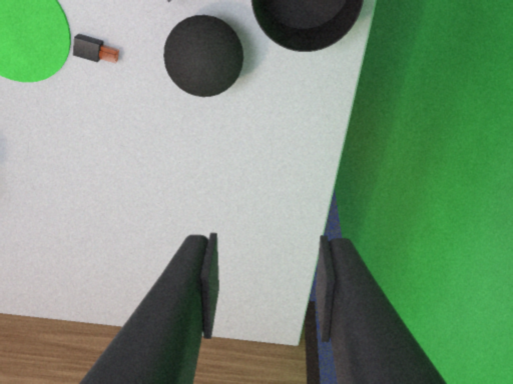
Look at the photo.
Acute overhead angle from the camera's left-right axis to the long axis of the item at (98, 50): 16 degrees
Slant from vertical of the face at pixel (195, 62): 80 degrees
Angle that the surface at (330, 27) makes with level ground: 88 degrees
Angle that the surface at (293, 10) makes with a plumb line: 90 degrees
